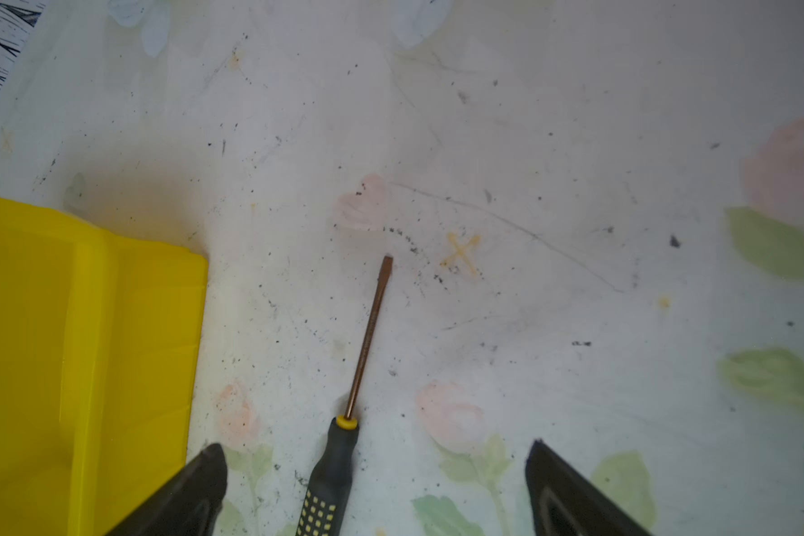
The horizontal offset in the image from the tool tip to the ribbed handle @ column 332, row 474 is 1.1 inches left.
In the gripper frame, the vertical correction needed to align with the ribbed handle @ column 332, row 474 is 3.5 inches down.
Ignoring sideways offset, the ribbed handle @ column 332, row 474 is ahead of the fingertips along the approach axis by 2.0 inches.
